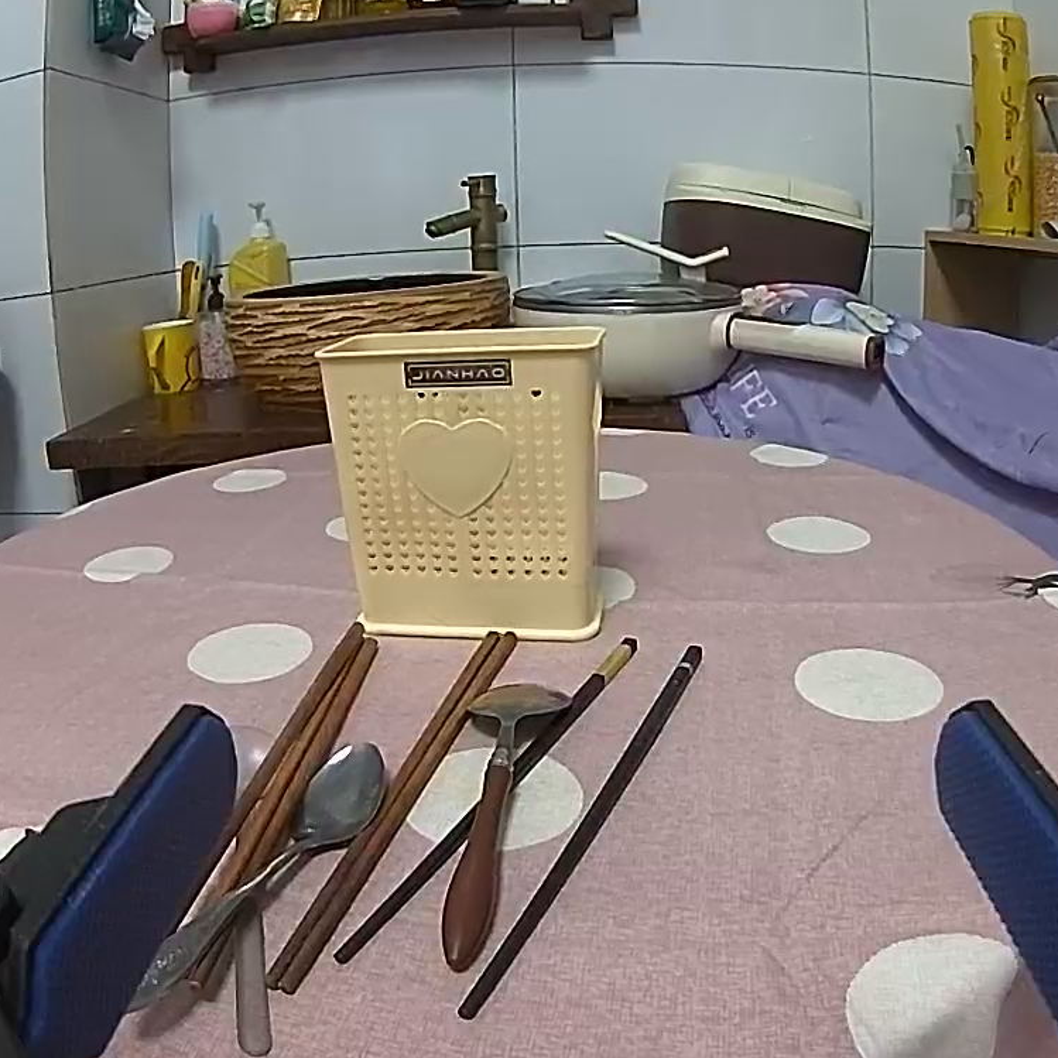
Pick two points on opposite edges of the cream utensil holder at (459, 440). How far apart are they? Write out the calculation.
Physical size: about 13.3 cm
Opposite edges: (339, 483), (596, 483)
Apparent size = 596 - 339 = 257 px
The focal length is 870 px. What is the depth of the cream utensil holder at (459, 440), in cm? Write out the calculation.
Distance from the camera = focal length * physical size / apparent size = 870 * 13.3 / 257 = 45.0 cm
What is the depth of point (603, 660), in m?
0.420
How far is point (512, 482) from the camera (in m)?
0.429
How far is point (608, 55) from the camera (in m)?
1.295
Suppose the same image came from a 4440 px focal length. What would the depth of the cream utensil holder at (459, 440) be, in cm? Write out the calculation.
Distance from the camera = focal length * physical size / apparent size = 4440 * 13.3 / 257 = 229.8 cm
